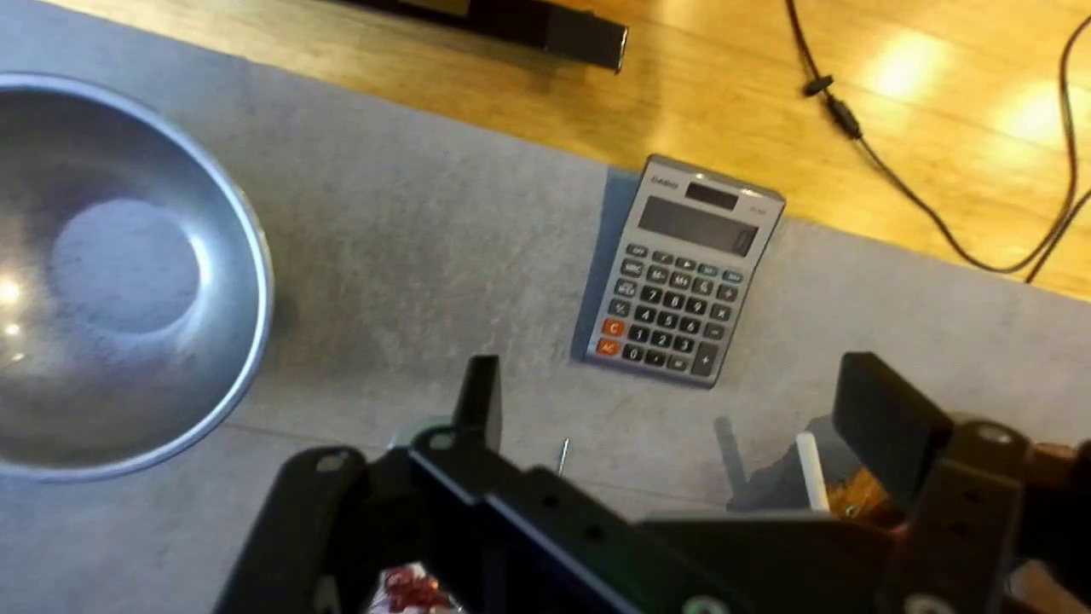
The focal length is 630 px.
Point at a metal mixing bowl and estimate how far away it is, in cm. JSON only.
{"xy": [127, 263], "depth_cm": 37.3}
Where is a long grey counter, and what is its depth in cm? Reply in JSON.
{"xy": [410, 213], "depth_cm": 40.2}
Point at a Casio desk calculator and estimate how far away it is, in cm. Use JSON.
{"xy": [685, 274], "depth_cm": 42.7}
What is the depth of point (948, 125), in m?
0.509
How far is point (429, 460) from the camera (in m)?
0.110
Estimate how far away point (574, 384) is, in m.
0.443
